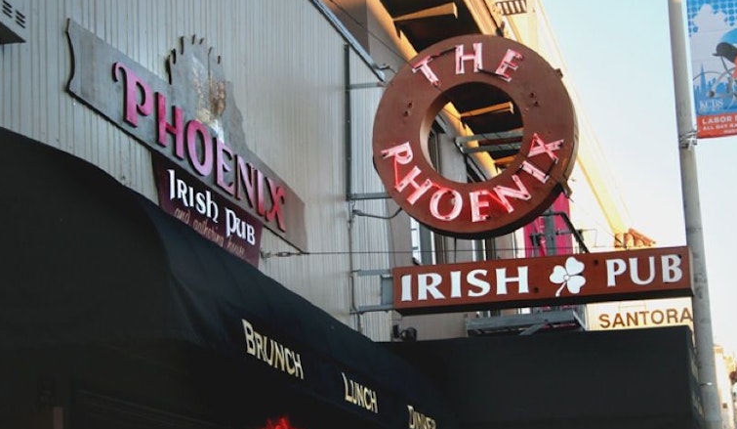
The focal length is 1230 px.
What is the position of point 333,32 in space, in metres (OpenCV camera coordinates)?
(-0.38, -1.94, 13.19)

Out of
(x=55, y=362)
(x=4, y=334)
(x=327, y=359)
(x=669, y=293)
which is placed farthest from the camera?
(x=669, y=293)

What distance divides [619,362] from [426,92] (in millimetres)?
3262

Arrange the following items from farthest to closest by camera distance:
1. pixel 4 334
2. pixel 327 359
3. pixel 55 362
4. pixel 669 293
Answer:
pixel 669 293 → pixel 327 359 → pixel 55 362 → pixel 4 334

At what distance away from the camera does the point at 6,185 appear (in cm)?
586

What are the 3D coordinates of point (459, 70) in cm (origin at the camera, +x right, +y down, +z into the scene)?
(87, -138, 1187)

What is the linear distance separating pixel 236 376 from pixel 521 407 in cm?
512

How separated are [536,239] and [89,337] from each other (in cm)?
1530

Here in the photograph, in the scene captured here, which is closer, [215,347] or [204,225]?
[215,347]

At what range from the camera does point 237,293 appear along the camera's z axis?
23.4ft

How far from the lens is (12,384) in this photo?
283 inches

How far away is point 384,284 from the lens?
38.7 ft

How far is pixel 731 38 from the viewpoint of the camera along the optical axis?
11.4 metres

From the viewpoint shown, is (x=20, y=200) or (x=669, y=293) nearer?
(x=20, y=200)

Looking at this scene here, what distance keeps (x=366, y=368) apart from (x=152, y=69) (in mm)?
2908

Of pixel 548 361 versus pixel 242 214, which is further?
pixel 548 361

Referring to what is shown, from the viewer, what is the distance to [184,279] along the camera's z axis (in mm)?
6125

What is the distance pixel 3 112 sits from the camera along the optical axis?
659cm

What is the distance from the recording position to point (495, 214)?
37.6 ft

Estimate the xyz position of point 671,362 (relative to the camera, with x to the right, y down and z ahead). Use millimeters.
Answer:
(2958, 1441, 12046)

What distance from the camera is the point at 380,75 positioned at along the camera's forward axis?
572 inches

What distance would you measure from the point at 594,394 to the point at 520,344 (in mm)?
880

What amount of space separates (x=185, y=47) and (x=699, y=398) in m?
6.66
